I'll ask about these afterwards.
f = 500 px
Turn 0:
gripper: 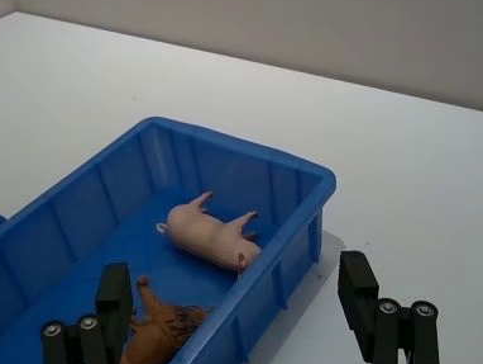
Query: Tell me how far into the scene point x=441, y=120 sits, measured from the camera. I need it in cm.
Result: 49.3 centimetres.
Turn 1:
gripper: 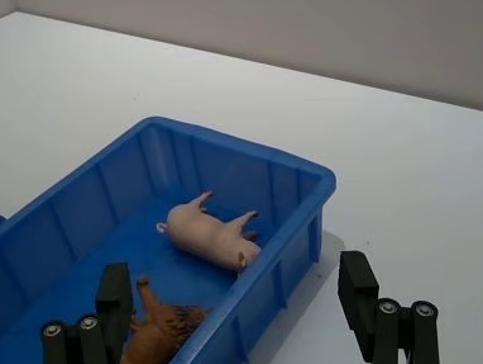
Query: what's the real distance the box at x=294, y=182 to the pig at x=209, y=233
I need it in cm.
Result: 7.2 centimetres.
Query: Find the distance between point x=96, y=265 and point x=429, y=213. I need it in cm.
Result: 26.5 centimetres.
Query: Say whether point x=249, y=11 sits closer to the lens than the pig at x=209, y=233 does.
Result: No.
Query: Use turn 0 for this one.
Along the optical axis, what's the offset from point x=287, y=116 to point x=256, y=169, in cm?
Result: -15.4 centimetres.
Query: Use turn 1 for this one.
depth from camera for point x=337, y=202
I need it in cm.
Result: 42.5 centimetres.
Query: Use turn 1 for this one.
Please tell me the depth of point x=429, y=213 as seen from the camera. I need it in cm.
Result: 40.3 centimetres.
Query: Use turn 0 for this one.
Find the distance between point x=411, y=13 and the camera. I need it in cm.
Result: 48.7 centimetres.
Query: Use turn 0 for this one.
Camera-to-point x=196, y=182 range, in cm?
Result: 42.6 centimetres.
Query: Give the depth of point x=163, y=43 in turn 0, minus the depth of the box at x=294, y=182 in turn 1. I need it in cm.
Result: 35.1 centimetres.
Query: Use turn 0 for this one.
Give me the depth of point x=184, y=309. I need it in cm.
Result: 31.3 centimetres.
